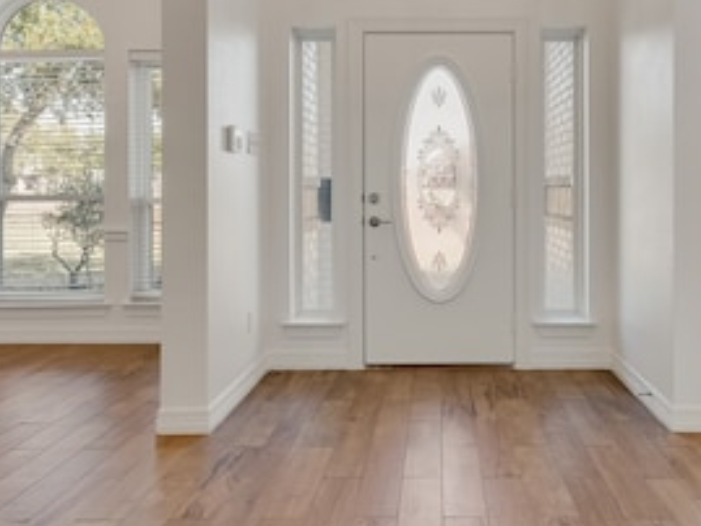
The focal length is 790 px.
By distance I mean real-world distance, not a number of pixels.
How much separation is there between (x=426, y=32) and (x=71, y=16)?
275cm

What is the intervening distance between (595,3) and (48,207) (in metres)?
4.07

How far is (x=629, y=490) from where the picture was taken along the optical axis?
9.16ft

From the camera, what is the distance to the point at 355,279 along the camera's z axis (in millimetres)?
4788

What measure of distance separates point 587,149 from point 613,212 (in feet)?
1.36

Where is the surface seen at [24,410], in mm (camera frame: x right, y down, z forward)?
(-1589, 705, 4224)

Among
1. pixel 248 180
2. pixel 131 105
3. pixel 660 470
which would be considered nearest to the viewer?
pixel 660 470

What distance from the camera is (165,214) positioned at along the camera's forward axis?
3.59 m

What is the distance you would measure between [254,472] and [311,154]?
7.47 feet

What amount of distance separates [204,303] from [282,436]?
26.5 inches

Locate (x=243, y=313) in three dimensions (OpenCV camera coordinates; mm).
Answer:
(-541, 249, 4284)

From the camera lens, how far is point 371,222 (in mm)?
4780

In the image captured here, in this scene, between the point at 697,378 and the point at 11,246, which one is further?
the point at 11,246

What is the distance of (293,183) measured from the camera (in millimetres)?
4793

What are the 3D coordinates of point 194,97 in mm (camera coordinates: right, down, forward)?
(-676, -741, 3517)

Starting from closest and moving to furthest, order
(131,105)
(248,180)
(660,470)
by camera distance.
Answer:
(660,470) → (248,180) → (131,105)

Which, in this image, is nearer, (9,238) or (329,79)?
(329,79)

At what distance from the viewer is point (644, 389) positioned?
388 centimetres

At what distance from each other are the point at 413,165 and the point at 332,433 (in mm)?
1826

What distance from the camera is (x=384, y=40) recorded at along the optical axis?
468 centimetres

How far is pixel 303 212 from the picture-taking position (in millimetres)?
4887

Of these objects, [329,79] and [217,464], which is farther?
[329,79]

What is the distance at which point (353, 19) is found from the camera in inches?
183
